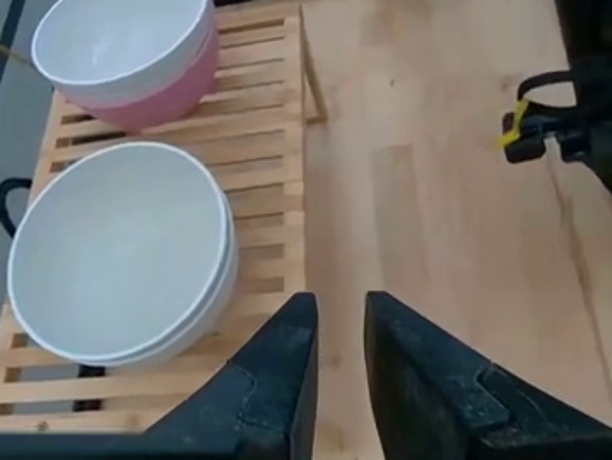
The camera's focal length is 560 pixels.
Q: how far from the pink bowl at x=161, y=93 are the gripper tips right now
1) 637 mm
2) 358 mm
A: 2)
